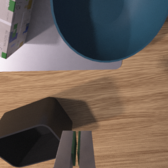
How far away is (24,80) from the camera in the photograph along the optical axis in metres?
0.30

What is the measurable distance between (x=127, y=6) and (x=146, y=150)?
0.43 metres

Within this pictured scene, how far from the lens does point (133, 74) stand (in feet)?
0.95

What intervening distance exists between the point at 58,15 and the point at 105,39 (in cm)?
8.7

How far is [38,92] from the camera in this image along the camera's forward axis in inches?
12.47

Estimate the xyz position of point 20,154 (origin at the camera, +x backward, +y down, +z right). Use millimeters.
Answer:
(-360, 184, -166)

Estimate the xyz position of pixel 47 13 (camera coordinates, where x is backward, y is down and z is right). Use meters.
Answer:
(-0.227, -0.116, -0.059)

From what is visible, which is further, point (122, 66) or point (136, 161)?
point (136, 161)

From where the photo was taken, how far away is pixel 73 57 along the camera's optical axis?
0.883ft

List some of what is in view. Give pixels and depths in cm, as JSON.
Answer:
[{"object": "bowl", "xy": [109, 20], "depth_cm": 22.9}, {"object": "bin", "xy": [32, 139], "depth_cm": 39.6}]

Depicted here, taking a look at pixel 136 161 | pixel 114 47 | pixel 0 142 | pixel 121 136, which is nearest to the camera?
pixel 114 47

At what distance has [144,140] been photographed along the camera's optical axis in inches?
16.37

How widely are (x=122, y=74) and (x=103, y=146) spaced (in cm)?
26.0

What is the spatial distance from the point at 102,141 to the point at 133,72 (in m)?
0.24

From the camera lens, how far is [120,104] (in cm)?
33.7

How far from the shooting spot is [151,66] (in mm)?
281

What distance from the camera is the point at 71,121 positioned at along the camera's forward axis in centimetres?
36.2

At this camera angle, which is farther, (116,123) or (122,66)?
(116,123)
